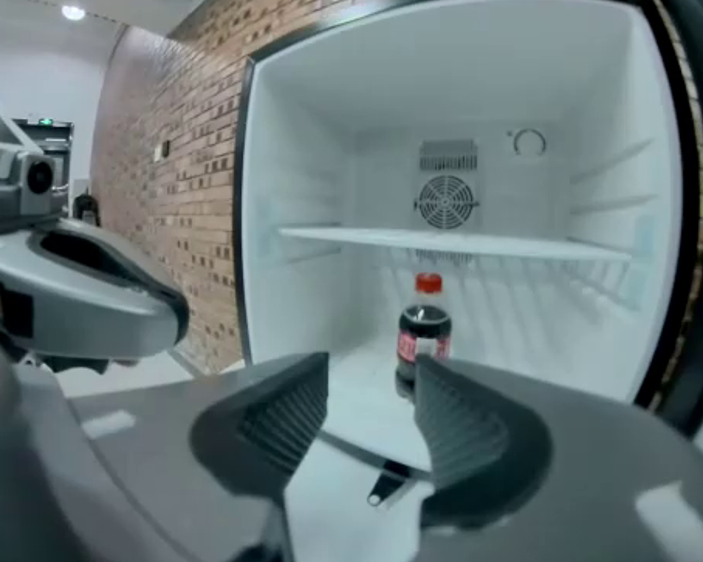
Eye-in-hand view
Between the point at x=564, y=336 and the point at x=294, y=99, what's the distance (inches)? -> 18.3 in
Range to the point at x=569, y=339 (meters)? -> 0.216 m
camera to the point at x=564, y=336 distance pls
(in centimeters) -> 23.1 cm
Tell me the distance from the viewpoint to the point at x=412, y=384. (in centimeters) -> 26.0 cm
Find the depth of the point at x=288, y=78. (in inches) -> 8.2 in
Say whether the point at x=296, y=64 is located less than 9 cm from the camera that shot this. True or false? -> False
